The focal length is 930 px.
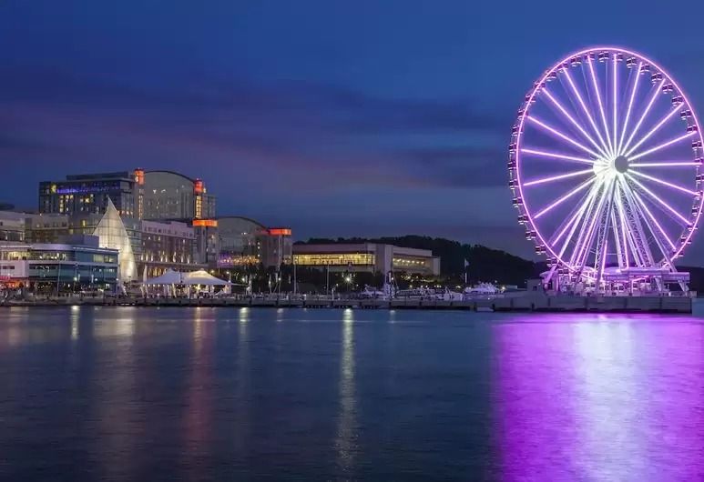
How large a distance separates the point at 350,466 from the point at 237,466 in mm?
1979

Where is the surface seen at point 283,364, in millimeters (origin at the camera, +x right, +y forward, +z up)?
(-2634, 35750, -4759)

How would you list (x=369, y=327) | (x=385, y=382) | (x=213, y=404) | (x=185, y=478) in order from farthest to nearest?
(x=369, y=327), (x=385, y=382), (x=213, y=404), (x=185, y=478)

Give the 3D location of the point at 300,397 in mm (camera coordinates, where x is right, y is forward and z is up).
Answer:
(-1411, 25656, -4348)

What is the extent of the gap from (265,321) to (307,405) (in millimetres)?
50141

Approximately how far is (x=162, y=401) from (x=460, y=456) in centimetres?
1001

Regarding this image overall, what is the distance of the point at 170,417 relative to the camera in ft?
71.2

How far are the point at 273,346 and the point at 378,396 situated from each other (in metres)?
19.6

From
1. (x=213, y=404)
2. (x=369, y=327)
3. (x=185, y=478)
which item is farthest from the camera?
(x=369, y=327)

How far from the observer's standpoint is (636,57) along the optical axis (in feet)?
228

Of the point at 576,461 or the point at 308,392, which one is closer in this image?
the point at 576,461

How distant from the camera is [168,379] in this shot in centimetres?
2989

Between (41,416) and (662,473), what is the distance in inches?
553

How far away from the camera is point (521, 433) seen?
1998 cm

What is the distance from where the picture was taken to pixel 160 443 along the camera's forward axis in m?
18.2

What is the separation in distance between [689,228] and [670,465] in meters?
64.9

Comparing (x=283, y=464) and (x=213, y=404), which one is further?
(x=213, y=404)

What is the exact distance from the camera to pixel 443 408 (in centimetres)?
2380

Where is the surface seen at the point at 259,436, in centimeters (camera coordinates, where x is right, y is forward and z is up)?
(-193, 1923, -407)

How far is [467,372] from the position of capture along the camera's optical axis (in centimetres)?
3309

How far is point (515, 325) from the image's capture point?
68000 millimetres

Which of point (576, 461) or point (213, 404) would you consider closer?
point (576, 461)

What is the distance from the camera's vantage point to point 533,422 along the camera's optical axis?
845 inches
